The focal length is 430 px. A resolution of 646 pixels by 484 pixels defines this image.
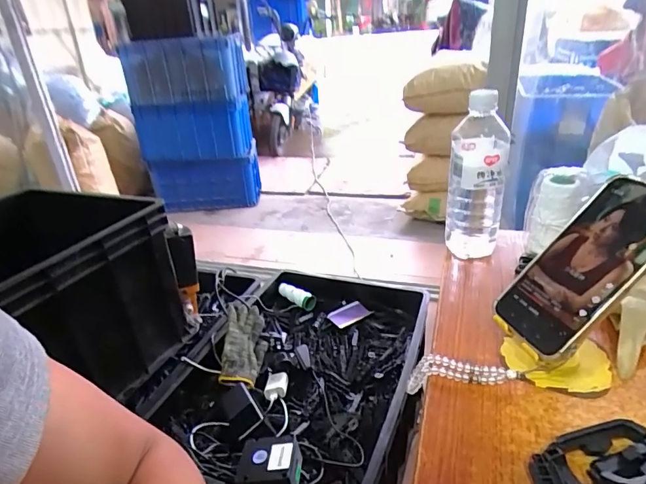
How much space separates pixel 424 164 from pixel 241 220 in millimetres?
1035

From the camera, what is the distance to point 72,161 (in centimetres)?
192.3

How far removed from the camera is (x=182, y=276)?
97.6cm

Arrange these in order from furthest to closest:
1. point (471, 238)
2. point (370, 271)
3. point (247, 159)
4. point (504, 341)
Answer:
point (247, 159), point (370, 271), point (471, 238), point (504, 341)

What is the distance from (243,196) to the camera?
7.936ft

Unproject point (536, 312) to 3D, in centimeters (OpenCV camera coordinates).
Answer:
(18.9, 6.2, 37.8)

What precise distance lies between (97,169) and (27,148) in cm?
56.2

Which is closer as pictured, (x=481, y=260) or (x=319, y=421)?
(x=481, y=260)

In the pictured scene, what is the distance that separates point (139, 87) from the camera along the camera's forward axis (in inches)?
91.46

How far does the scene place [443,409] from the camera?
0.358 metres

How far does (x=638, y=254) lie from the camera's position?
335 millimetres

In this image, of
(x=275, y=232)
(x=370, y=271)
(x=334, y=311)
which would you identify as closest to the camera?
(x=334, y=311)

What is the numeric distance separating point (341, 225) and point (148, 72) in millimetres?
1304

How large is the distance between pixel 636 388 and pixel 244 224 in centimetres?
209.2

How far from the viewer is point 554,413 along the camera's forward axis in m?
0.352

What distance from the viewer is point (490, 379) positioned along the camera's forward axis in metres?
0.381

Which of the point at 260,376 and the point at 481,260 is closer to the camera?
the point at 481,260

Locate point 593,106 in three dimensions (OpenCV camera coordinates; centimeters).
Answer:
(108.7, -54.2, 170.8)

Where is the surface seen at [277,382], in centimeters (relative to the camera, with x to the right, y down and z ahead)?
(-9.0, 28.1, 84.7)

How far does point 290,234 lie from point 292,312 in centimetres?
103.6

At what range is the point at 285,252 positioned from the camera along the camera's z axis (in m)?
1.859

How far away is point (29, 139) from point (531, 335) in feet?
8.232

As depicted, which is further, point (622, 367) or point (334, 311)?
point (334, 311)
